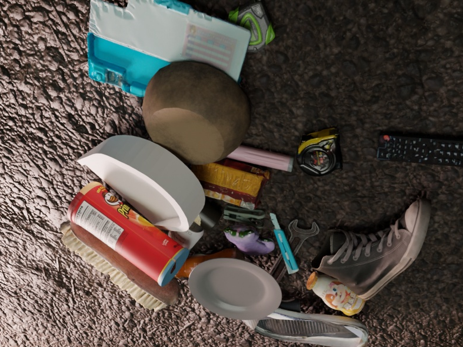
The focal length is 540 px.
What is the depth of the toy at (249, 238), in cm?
98.1
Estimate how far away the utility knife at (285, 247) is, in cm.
98.5
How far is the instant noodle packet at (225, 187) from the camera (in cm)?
90.5
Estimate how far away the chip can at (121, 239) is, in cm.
97.1
